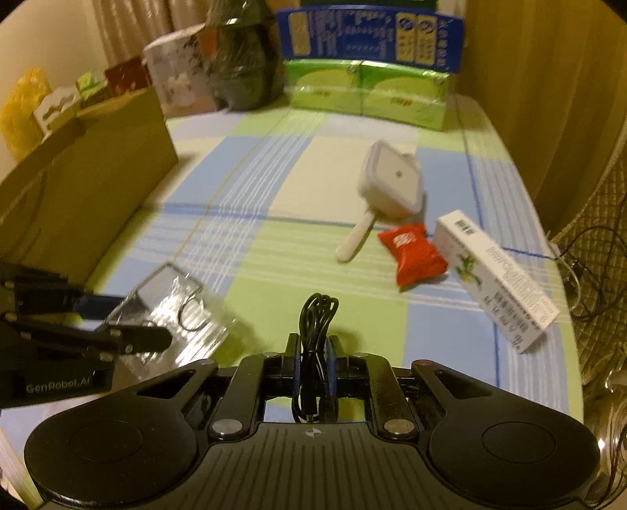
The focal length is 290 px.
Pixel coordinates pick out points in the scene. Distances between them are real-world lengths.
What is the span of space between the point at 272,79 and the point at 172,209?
1.032ft

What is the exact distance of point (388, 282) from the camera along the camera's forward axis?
0.773 feet

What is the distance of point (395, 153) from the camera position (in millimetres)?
264

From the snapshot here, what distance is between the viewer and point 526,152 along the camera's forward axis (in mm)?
542

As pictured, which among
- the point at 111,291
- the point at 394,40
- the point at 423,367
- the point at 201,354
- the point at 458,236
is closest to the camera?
the point at 423,367

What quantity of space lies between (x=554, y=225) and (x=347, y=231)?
81.0 cm

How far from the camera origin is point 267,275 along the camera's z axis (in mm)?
250

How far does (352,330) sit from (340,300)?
2.8 cm

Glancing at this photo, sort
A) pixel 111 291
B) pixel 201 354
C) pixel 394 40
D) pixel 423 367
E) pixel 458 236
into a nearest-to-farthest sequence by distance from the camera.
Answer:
pixel 423 367, pixel 201 354, pixel 458 236, pixel 111 291, pixel 394 40

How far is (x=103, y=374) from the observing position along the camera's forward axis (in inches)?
4.11

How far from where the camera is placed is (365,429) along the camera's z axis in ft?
0.188

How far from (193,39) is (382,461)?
0.597 metres

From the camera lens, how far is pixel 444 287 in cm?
22.7

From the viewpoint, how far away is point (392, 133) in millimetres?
385

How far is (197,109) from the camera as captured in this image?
0.496m

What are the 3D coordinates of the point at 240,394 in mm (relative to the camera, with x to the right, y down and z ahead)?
(-19, 32, 70)

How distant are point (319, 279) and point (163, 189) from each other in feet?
0.864

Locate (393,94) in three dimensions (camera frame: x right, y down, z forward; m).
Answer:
(0.121, -0.264, 0.369)

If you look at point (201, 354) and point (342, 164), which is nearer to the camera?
point (201, 354)

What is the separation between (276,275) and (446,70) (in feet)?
1.194

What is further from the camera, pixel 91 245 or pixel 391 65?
pixel 391 65

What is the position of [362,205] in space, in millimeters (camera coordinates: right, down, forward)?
(51, -68, 294)

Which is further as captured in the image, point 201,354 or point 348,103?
point 348,103
